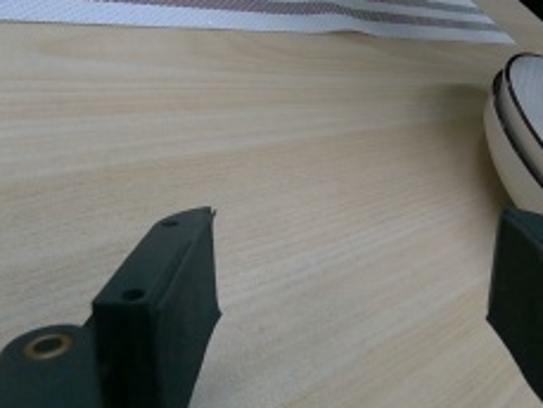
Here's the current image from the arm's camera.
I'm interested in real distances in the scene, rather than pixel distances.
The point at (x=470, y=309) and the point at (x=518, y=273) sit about 97 mm from each other.
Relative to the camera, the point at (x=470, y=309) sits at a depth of 177 mm.
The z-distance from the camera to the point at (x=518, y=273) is 87 mm.
